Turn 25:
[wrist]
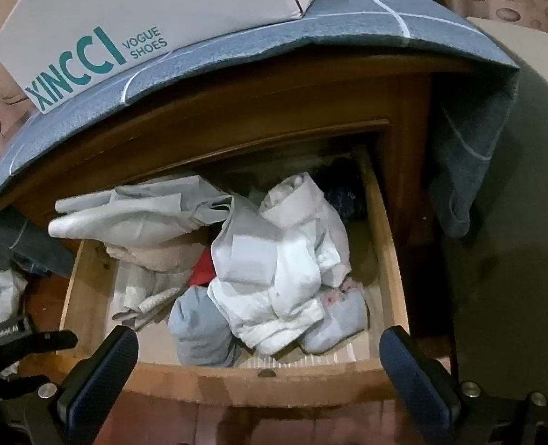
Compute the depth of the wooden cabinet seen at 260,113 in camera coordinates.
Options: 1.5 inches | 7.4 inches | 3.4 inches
7.4 inches
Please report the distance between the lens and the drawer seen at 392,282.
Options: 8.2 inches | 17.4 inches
8.2 inches
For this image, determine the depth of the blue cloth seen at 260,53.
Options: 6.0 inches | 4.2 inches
4.2 inches
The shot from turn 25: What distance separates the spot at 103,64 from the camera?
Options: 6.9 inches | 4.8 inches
6.9 inches
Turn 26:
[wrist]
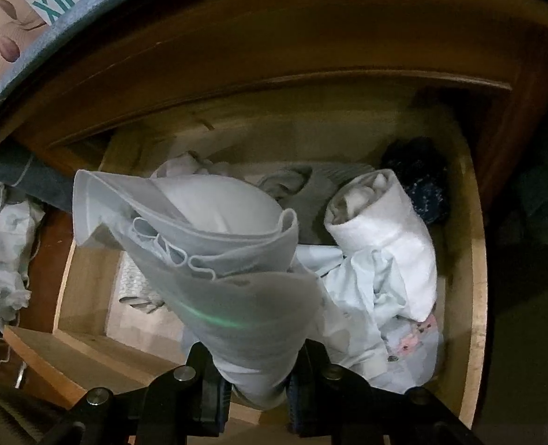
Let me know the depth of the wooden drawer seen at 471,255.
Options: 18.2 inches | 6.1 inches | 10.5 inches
6.1 inches
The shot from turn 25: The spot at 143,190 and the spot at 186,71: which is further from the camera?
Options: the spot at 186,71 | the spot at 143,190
the spot at 143,190
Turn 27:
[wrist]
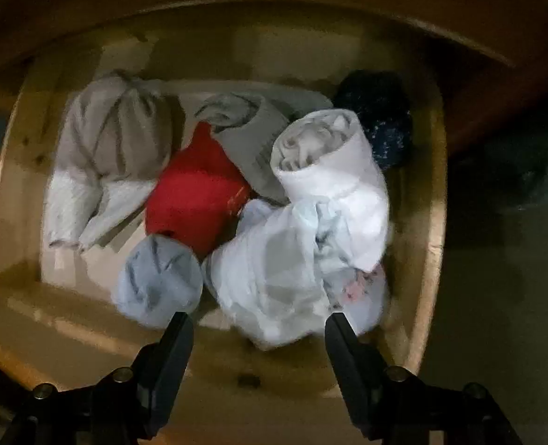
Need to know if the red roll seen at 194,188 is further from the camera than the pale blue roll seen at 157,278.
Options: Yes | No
Yes
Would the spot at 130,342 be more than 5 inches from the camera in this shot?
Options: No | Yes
Yes
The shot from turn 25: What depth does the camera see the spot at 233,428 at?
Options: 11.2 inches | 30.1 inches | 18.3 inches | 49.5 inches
18.3 inches
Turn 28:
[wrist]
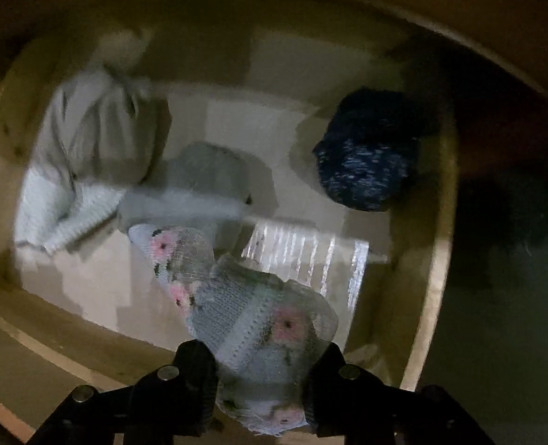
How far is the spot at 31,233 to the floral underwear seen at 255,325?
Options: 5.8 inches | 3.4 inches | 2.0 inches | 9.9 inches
9.9 inches
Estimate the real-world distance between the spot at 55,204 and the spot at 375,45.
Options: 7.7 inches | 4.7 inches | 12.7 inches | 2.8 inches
12.7 inches
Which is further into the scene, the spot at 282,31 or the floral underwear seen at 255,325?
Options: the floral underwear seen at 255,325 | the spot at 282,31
the spot at 282,31
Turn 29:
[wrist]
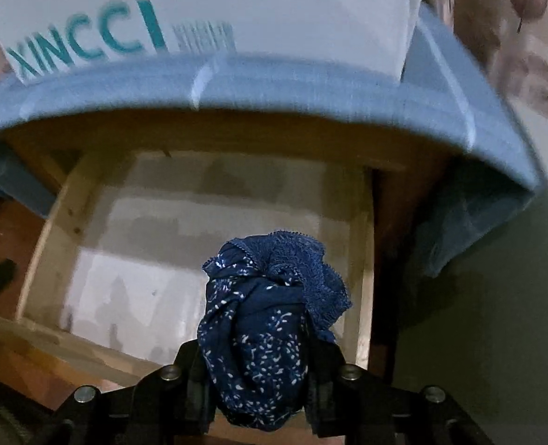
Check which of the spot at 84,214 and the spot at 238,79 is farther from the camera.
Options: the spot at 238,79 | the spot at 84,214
the spot at 84,214
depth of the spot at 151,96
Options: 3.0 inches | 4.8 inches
4.8 inches
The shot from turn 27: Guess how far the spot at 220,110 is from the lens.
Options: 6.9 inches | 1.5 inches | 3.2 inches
6.9 inches
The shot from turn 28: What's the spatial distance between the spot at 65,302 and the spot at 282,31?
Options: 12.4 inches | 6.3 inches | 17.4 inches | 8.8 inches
12.4 inches
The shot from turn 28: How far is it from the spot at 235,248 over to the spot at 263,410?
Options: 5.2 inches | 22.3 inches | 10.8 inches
5.2 inches
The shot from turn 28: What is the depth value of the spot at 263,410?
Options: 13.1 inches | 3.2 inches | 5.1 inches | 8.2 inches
3.2 inches
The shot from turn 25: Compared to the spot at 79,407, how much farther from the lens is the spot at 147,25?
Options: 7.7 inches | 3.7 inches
3.7 inches
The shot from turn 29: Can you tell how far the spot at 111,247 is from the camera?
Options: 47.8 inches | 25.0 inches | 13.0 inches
13.0 inches
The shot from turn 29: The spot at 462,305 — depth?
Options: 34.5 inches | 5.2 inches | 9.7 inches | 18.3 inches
9.7 inches
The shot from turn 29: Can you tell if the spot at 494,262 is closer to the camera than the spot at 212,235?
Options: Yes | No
Yes
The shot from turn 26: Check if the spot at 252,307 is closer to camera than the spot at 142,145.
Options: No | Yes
Yes
